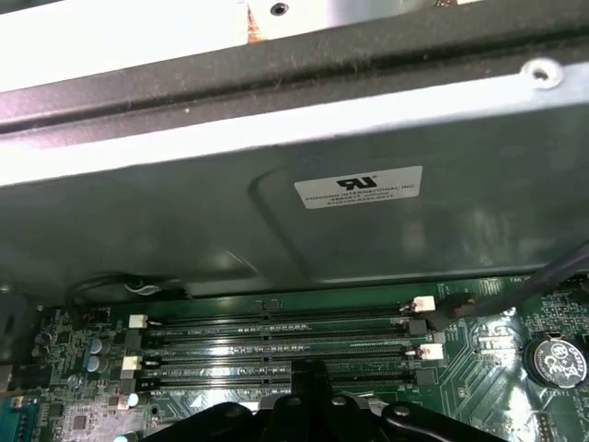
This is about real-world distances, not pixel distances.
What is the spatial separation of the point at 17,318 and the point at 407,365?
0.186 metres

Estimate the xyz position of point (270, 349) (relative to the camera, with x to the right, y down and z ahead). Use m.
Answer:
(-0.012, 0.061, 0.180)

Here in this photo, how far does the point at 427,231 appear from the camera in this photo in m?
0.118

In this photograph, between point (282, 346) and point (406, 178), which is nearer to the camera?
point (406, 178)

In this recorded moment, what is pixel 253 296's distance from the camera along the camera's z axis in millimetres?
192

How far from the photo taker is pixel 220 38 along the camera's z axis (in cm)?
28.6

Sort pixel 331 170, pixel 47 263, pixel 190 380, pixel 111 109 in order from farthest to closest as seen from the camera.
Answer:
pixel 190 380
pixel 47 263
pixel 331 170
pixel 111 109

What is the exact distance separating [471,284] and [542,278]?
6.8 centimetres

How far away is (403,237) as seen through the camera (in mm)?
122

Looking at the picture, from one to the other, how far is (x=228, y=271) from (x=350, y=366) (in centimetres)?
7.4

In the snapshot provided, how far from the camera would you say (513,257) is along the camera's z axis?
15.2 centimetres

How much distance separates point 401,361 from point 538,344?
0.192 feet

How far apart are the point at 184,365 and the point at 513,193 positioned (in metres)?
0.165

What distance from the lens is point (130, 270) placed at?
0.489ft

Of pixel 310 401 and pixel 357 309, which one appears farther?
pixel 357 309

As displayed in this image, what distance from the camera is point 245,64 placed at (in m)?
0.054

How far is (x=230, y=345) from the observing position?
0.184 meters

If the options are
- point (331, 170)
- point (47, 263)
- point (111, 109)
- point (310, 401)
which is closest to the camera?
point (111, 109)

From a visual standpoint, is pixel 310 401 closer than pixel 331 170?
No

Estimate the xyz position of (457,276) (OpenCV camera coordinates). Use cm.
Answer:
(7.6, 2.4, 17.0)

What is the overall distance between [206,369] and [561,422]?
158mm

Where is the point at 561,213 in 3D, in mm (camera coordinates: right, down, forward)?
(79, -4, 106)

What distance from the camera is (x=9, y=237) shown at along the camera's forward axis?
107mm
